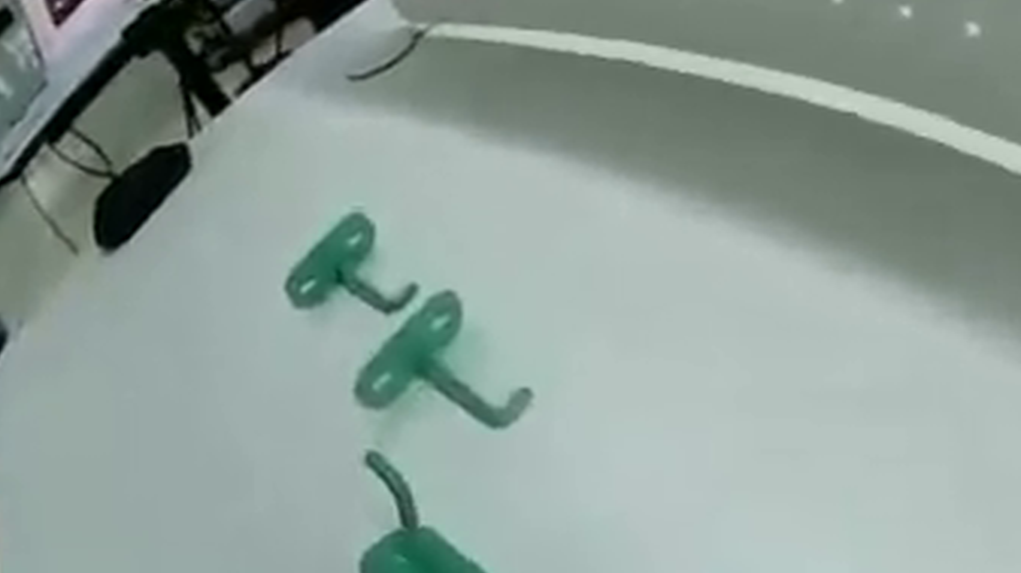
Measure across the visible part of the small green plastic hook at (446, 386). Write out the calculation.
Actual span ≈ 3.9 cm
Endpoints: (393, 333), (483, 423)
Span in the image = √((483 - 393)² + (423 - 333)²) = 127 px
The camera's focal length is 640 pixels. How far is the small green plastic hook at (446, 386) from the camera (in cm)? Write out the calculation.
Distance from the camera = focal length · actual span / span in the image = 640 · 3.9 / 127 = 19.7 cm
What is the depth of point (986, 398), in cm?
14.3
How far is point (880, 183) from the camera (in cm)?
19.3
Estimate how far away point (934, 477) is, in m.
0.137
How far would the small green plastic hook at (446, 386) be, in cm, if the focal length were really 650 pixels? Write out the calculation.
Distance from the camera = focal length · actual span / span in the image = 650 · 3.9 / 127 = 20.0 cm
